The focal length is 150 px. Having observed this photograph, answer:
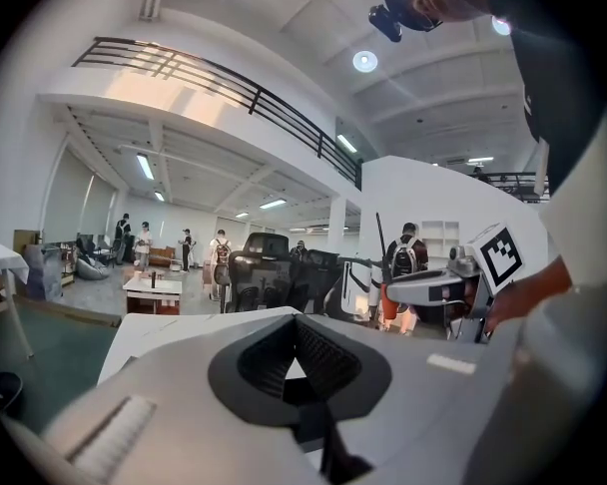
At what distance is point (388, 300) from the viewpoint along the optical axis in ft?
0.614

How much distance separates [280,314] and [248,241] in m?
0.563

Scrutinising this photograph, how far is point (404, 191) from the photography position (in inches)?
116.44

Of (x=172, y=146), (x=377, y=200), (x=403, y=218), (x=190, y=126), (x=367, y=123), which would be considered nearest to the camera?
(x=190, y=126)

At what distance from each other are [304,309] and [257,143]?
2139 millimetres

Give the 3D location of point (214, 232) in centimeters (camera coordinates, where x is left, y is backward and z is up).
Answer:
(344.0, -527.2, 40.7)

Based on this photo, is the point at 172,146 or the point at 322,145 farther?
the point at 322,145

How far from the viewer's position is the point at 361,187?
3.787 meters

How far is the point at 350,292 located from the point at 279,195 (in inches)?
119.50

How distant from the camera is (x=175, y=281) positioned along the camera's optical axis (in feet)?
5.033

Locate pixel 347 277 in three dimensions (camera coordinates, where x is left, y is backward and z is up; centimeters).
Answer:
(-68.7, -225.7, -54.7)

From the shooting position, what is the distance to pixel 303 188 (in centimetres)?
351.4

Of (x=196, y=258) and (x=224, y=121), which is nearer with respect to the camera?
(x=224, y=121)

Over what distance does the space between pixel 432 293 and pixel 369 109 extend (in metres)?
5.405

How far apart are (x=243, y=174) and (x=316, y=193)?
5.999 ft

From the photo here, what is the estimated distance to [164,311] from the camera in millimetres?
1324

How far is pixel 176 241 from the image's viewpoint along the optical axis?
454.0cm

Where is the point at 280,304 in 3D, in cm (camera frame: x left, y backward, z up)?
(19.0, -117.4, -51.3)

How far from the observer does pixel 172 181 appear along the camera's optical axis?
3299mm

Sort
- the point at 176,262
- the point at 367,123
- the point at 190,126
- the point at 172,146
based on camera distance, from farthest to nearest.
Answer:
the point at 176,262, the point at 367,123, the point at 172,146, the point at 190,126

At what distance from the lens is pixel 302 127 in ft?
8.634

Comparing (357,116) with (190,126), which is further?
(357,116)

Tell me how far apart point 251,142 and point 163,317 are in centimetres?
208.8
